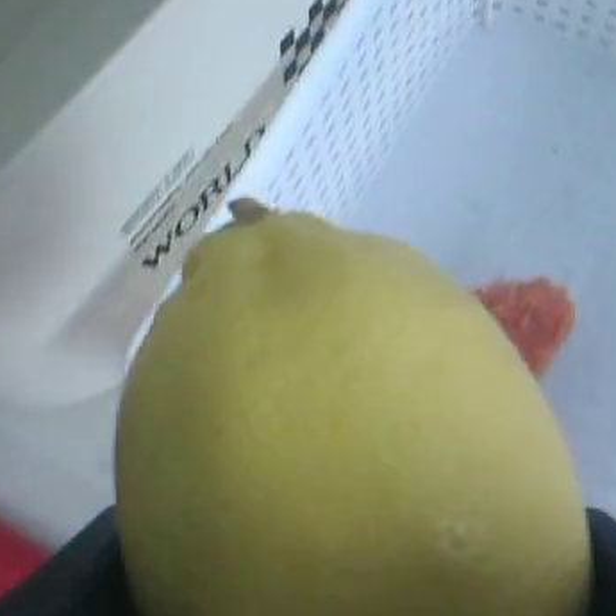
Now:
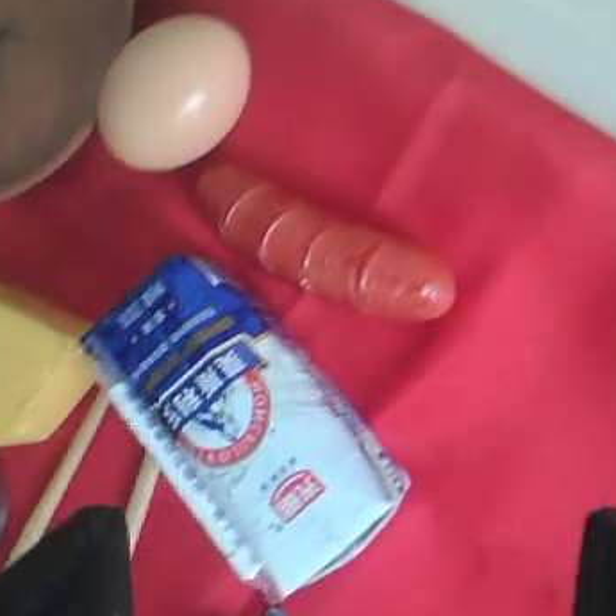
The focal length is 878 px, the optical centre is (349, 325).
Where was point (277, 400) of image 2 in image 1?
out of view
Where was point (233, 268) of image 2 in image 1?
out of view
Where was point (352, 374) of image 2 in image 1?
out of view
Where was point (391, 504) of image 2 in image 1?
out of view
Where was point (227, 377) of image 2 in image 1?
out of view
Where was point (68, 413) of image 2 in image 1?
out of view
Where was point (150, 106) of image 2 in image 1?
out of view
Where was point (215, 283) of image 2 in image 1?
out of view
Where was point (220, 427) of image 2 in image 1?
out of view
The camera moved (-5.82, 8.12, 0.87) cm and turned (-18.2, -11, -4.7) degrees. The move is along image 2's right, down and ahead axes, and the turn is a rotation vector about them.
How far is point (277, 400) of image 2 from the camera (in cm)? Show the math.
Match in image 1: out of view, so can't triangulate
Estimated depth ≈ 26.1 cm
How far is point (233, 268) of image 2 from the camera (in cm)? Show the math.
Match in image 1: out of view, so can't triangulate
Estimated depth ≈ 31.0 cm
